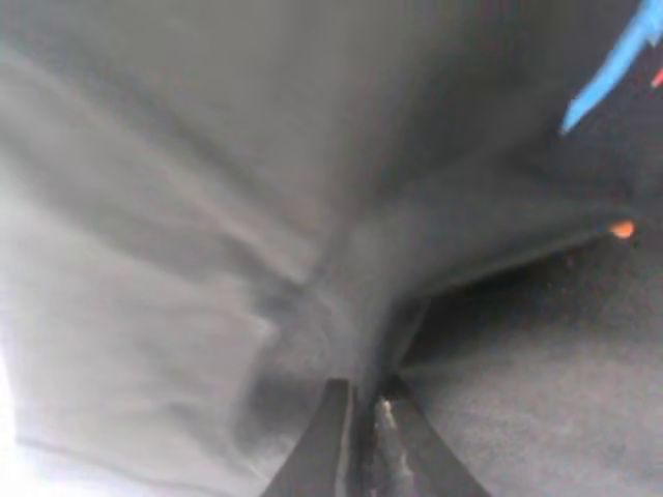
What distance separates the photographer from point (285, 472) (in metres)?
0.088

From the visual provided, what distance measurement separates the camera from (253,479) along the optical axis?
0.721 ft

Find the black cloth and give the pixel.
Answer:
(357,343)
